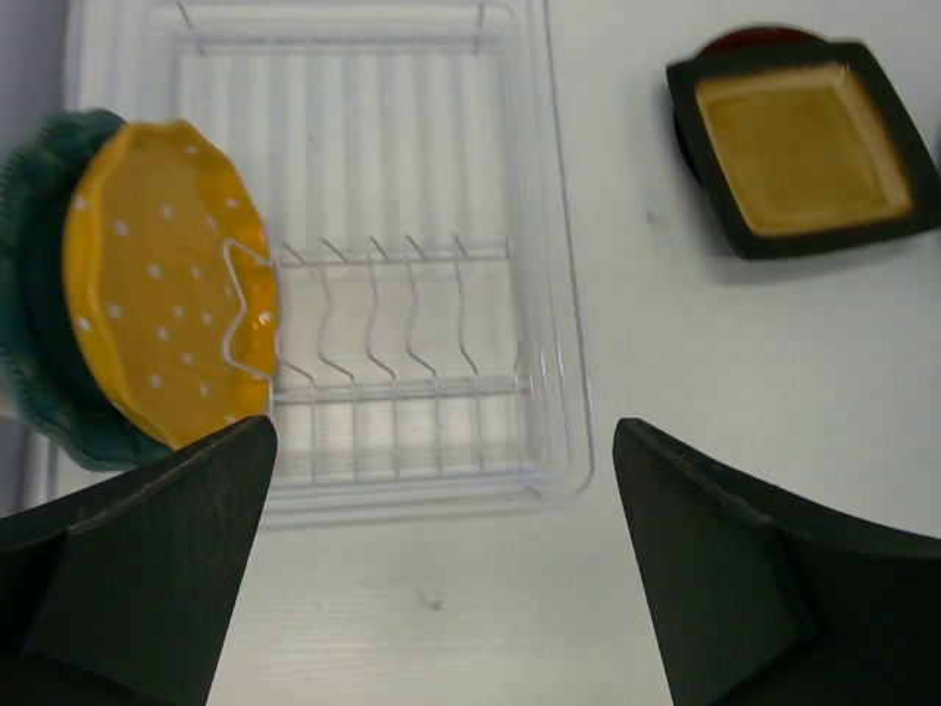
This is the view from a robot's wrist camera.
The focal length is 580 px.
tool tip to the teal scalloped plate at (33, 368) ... 21.6 cm.
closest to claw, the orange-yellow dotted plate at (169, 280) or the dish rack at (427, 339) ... The orange-yellow dotted plate.
